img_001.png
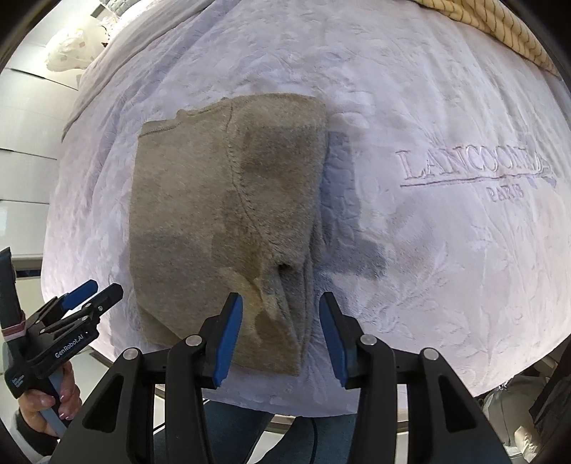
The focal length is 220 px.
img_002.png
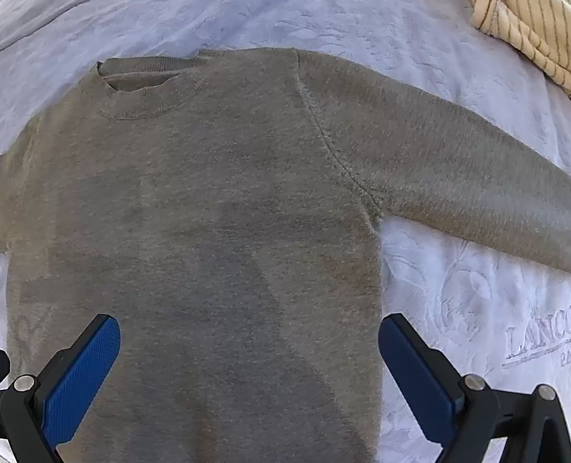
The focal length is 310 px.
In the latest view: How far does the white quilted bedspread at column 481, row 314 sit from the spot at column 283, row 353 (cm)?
18.0
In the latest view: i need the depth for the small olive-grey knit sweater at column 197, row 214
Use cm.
25.6
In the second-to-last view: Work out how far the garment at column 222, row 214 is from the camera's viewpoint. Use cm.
18.3
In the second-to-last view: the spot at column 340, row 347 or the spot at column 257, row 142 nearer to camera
spot at column 340, row 347
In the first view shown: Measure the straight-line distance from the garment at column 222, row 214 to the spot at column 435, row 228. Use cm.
17.9
